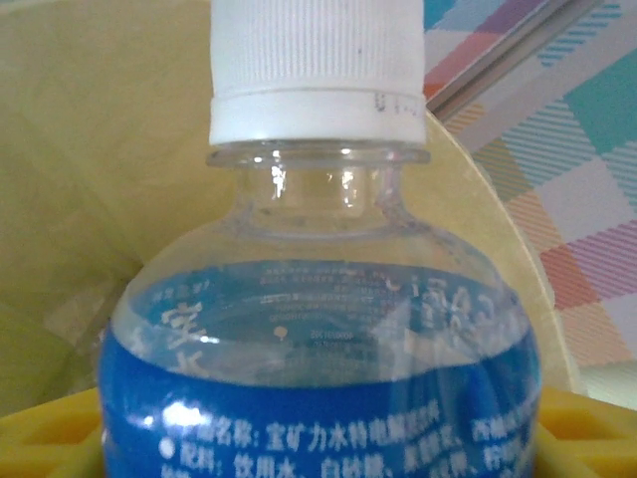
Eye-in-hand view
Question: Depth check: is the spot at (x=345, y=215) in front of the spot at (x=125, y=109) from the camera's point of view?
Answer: Yes

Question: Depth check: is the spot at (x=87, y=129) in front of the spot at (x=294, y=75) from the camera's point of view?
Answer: No

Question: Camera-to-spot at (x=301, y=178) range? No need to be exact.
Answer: 8 cm

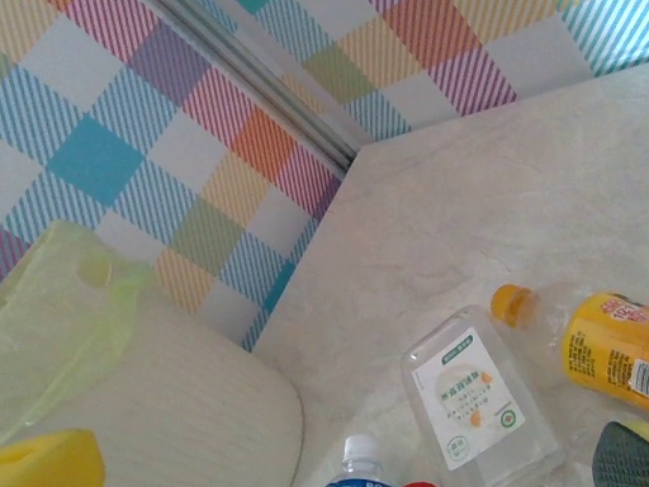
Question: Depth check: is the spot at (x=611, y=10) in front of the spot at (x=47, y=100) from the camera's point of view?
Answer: Yes

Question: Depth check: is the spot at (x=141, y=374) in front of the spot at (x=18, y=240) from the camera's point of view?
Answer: Yes

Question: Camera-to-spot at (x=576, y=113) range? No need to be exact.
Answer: 49 cm

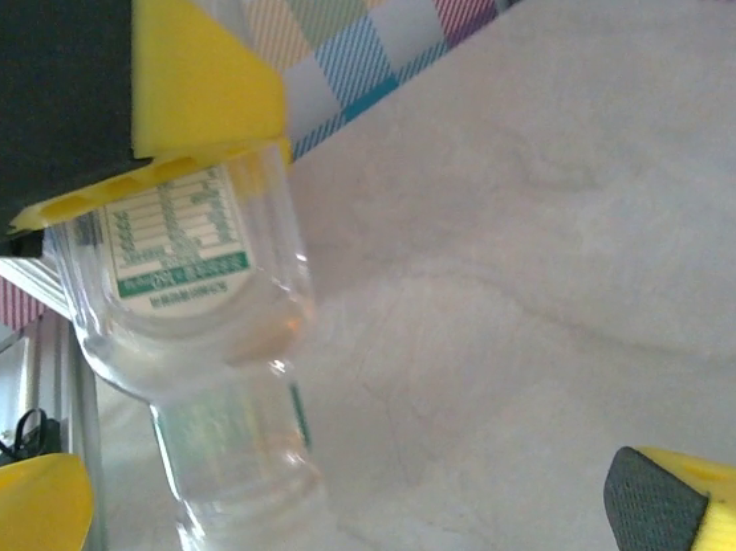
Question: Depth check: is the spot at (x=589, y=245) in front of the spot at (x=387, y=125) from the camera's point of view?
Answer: Yes

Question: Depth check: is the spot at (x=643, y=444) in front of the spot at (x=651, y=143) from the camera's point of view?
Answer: Yes

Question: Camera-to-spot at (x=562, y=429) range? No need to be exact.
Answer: 30 cm

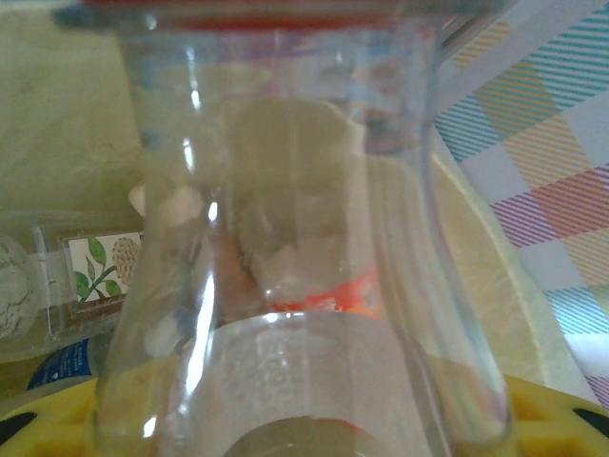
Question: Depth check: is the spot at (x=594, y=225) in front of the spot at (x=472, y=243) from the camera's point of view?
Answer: No

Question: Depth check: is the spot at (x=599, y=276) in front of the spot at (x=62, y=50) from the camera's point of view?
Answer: No

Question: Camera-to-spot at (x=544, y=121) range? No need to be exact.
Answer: 51 cm

